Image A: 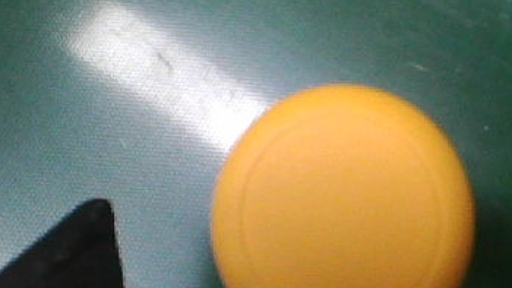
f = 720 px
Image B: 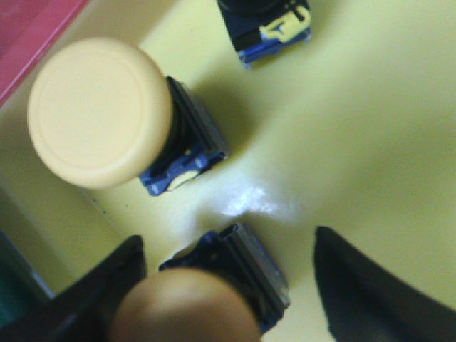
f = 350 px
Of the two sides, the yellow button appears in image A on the right.
